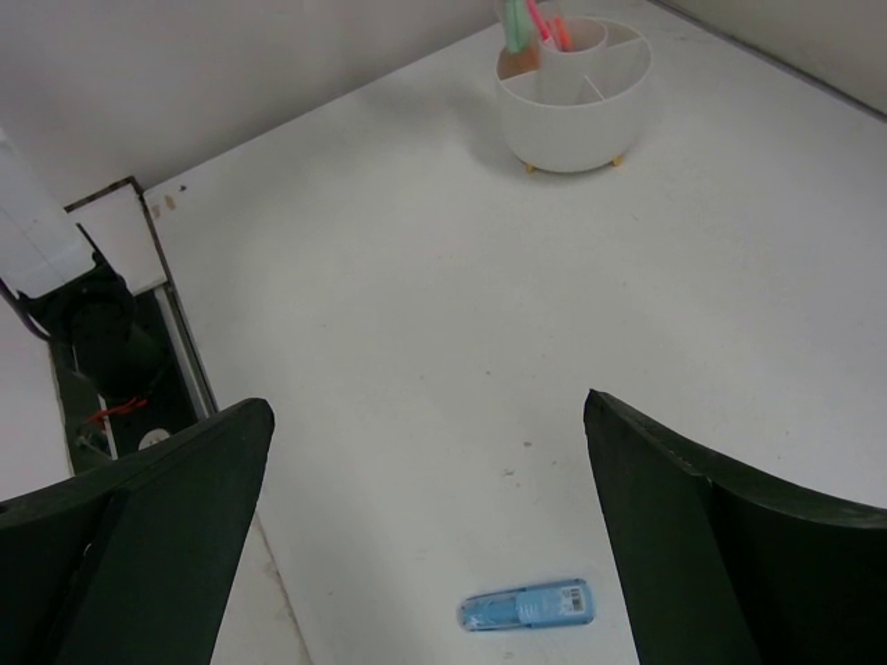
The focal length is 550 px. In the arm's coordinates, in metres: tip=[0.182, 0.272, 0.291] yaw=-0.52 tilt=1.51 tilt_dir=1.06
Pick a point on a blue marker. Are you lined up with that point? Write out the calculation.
Blue marker: at (527, 607)
Going straight down, the gripper lands at: (497, 598)
Offset right in the image ≈ 0.019 m
Offset up in the image ≈ -0.007 m
Image right, in the arm's axes = (cos(yaw), sin(yaw)) = (cos(-0.52), sin(-0.52)) = (0.868, -0.497)
Image up, in the arm's axes = (-sin(yaw), cos(yaw)) = (0.497, 0.868)
Move = offset right × image right + offset up × image up = 0.019 × (0.868, -0.497) + (-0.007) × (0.497, 0.868) = (0.013, -0.016) m
Goal = tip + move = (0.182, 0.272) + (0.013, -0.016) = (0.195, 0.256) m
Distance to move = √(0.013² + (-0.016)²) = 0.021 m
Lined up (within 0.02 m)? 0.021 ≥ 0.02, so no
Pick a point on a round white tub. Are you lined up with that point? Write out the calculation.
Round white tub: at (571, 125)
Going straight down, the gripper lands at: (497, 598)
Offset right in the image ≈ 0.097 m
Offset up in the image ≈ 0.377 m
Image right, in the arm's axes = (cos(yaw), sin(yaw)) = (cos(-0.52), sin(-0.52)) = (0.868, -0.497)
Image up, in the arm's axes = (-sin(yaw), cos(yaw)) = (0.497, 0.868)
Move = offset right × image right + offset up × image up = 0.097 × (0.868, -0.497) + 0.377 × (0.497, 0.868) = (0.272, 0.279) m
Goal = tip + move = (0.182, 0.272) + (0.272, 0.279) = (0.454, 0.551) m
Distance to move = √(0.272² + 0.279²) = 0.390 m
Lined up (within 0.02 m)? 0.390 ≥ 0.02, so no
